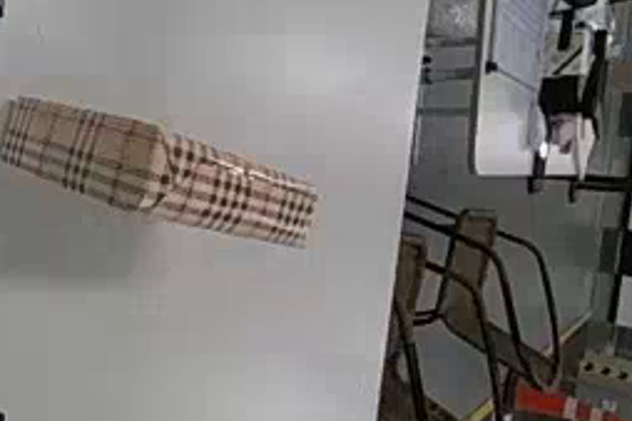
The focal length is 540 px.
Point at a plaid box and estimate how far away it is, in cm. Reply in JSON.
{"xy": [110, 158], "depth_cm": 18.8}
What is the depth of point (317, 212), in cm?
44.9
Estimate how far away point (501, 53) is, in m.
1.067
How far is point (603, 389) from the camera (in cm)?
672.5
